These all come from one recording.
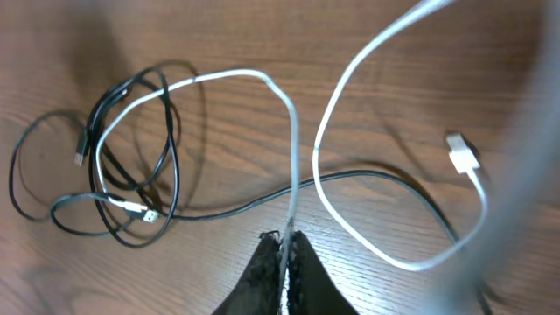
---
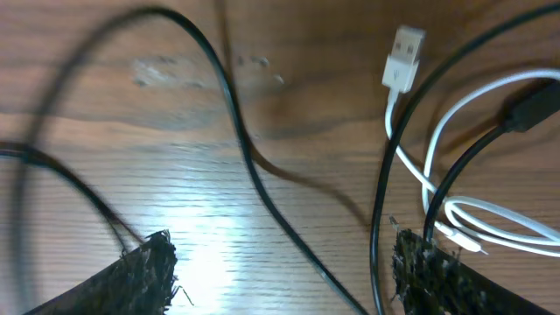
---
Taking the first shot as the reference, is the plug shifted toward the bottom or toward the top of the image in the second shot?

Toward the top.

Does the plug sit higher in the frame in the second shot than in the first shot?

Yes.

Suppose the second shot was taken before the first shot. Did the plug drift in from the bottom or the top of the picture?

The top.

